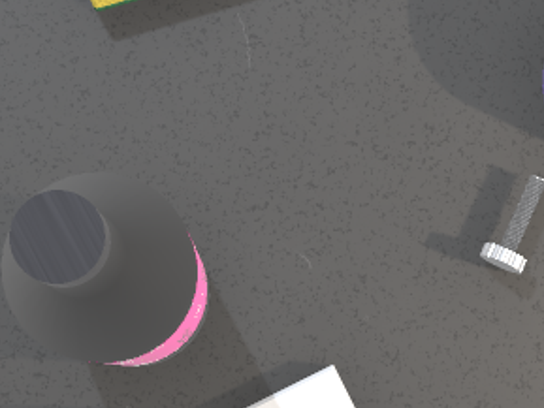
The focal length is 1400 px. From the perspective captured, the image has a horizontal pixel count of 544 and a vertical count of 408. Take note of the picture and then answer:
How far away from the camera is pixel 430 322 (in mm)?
747

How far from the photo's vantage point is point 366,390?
2.435 ft

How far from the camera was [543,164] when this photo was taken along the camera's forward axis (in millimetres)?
758

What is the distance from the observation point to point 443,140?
29.90 inches

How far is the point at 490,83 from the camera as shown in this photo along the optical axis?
0.764 meters

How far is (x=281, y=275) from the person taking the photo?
74.9cm
